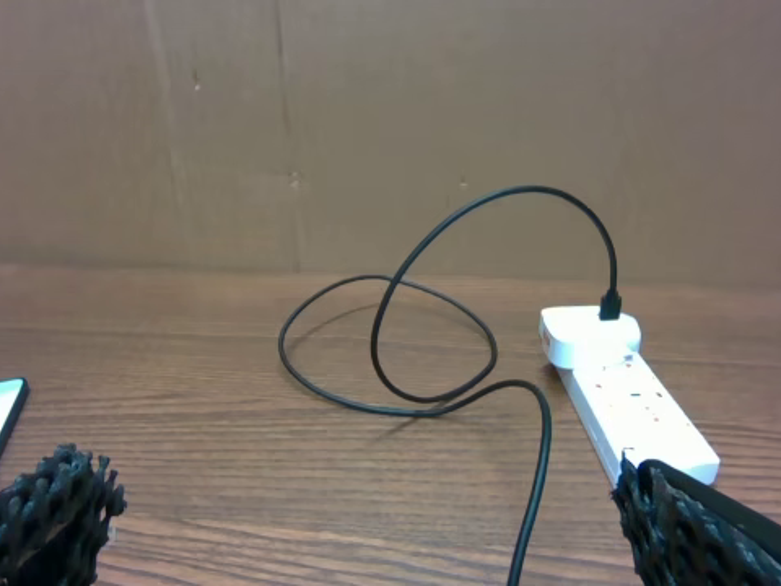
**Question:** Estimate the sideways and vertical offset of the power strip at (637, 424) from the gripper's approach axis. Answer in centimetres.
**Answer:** Move 17.3 cm right and 15.4 cm down.

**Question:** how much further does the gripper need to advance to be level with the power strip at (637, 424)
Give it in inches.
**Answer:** 8.2 in or so.

